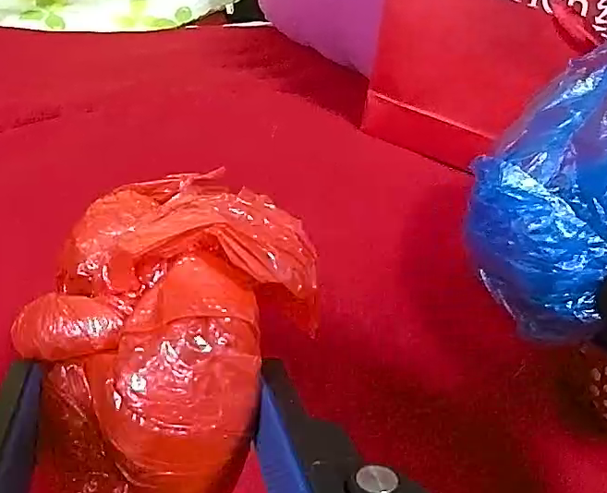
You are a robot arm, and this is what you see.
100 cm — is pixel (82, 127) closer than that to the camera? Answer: Yes
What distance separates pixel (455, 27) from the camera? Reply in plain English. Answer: Pixel (455, 27) sits about 44.0 cm away.
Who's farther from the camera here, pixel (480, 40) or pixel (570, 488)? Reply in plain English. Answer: It's pixel (480, 40).
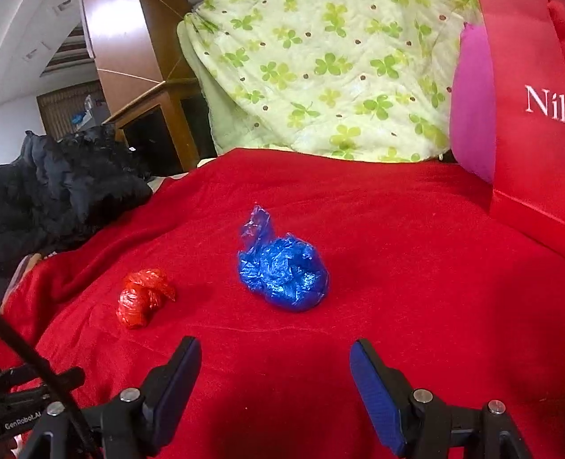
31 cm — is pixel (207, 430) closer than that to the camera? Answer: Yes
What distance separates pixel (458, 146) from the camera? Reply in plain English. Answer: Pixel (458, 146) sits about 51.1 cm away.
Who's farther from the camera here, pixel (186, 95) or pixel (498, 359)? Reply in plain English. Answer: It's pixel (186, 95).
